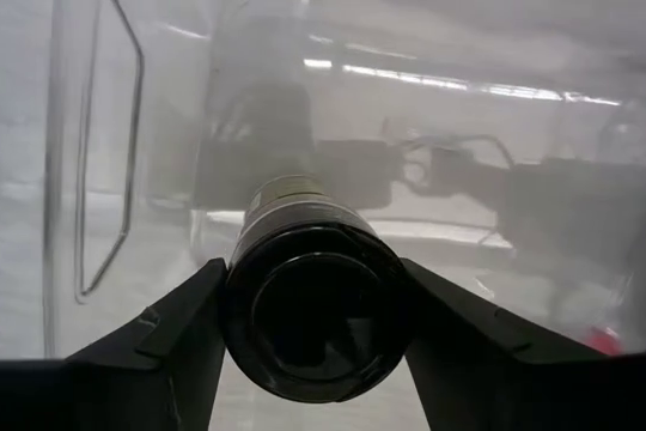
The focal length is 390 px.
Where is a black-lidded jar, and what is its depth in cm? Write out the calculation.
Location: (316, 304)
Endpoints: (231, 265), (409, 326)
Span in pixels = √((409 − 231)² + (326 − 265)²) = 188 px
Physical span ≈ 4.4 cm
Distance from the camera = focal length × physical span ÷ span in pixels = 390 × 4.4 ÷ 188 = 9.1 cm
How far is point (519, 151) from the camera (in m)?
0.194
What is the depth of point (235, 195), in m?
0.196
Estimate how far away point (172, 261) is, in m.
0.205
